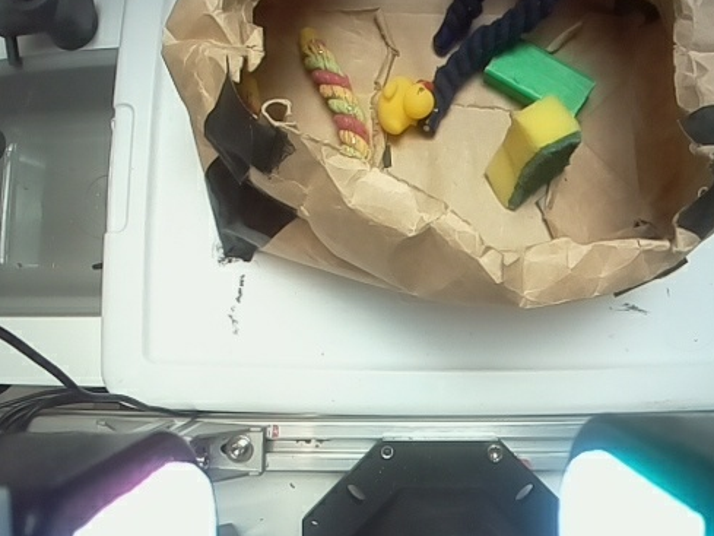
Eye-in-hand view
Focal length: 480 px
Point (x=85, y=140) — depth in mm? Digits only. 325
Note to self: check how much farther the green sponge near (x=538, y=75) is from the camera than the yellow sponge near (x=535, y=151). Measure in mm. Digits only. 37
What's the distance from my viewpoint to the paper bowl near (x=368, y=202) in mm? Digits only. 176
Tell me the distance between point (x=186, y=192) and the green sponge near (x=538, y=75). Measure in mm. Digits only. 220
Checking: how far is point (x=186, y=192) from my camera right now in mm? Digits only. 290
